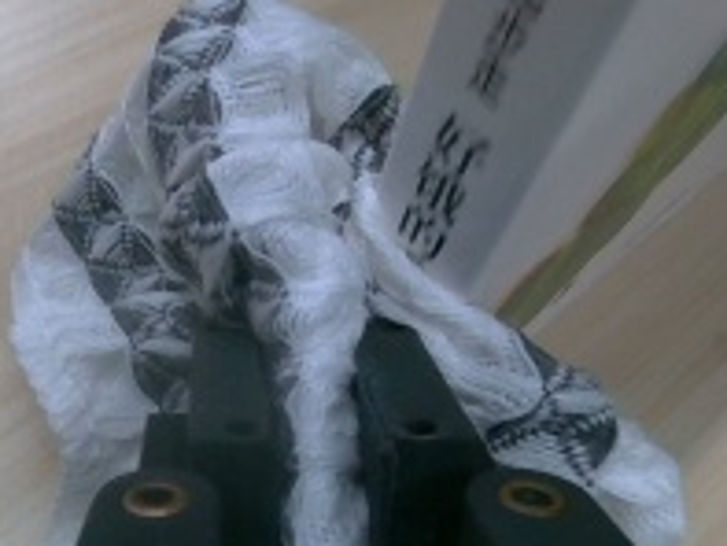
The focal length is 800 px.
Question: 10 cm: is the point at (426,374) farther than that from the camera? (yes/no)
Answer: No.

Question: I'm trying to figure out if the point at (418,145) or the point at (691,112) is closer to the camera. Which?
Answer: The point at (418,145).

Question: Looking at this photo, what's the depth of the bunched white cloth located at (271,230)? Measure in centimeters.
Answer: Approx. 9.1 cm.

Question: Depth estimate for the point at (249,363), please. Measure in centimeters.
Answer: Approx. 8.8 cm.

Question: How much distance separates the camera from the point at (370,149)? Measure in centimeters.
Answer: Approx. 11.1 cm.

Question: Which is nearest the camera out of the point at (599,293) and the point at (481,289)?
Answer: The point at (481,289).

